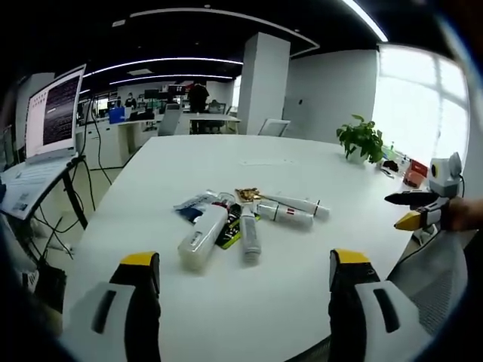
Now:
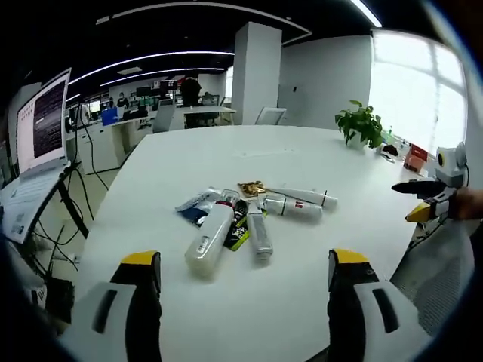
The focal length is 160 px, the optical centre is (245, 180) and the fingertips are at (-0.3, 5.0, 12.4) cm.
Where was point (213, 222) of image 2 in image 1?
[207, 221]
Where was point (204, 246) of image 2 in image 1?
[196, 240]
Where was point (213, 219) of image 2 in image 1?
[208, 218]
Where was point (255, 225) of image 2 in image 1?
[246, 226]
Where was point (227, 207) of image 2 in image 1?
[222, 208]
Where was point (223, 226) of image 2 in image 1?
[216, 225]
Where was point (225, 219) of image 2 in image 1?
[218, 219]
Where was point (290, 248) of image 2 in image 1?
[279, 251]
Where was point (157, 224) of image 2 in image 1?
[155, 220]
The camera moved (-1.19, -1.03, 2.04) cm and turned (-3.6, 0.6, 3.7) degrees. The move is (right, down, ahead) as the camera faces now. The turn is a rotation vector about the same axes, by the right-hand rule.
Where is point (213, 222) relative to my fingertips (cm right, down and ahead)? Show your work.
Same point in image 1: (207, 221)
Lens distortion: small
Without the rotation = (207, 221) rotated by (3.6, -0.6, -3.7) degrees = (208, 213)
Shift in y = 213 − 222 = -9 px, too small to triangulate
Estimated depth ≈ 24.4 cm
Right of the camera ≈ -5.1 cm
Down from the camera ≈ 6.7 cm
Offset = (right, down, depth) − fingertips = (-5.1, 6.7, 24.4) − (-0.3, 5.0, 12.4) = (-4.8, 1.7, 12.0) cm
Would the fingertips close on that exact spot? no
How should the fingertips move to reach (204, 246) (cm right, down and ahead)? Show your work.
Same point in image 1: (196, 240)
Lens distortion: small
Without the rotation = (196, 240) rotated by (3.6, -0.6, -3.7) degrees = (199, 232)
Shift in y = 232 − 246 = -14 px
Pixels from centre = 232 − 180 = 52 px
Depth = (focal length × move down − pixels from centre × move ahead) ÷ shift = (160 × (-1.03) − 52 × 2.04) ÷ (-14) = (-164.8 − 106.08) ÷ (-14) = -270.88 ÷ (-14) = 19.3 cm
Right of the camera ≈ -5.4 cm
Down from the camera ≈ 8.6 cm
Offset = (right, down, depth) − fingertips = (-5.4, 8.6, 19.3) − (-0.3, 5.0, 12.4) = (-5.1, 3.6, 6.9) cm
Would the fingertips close on that exact spot? no
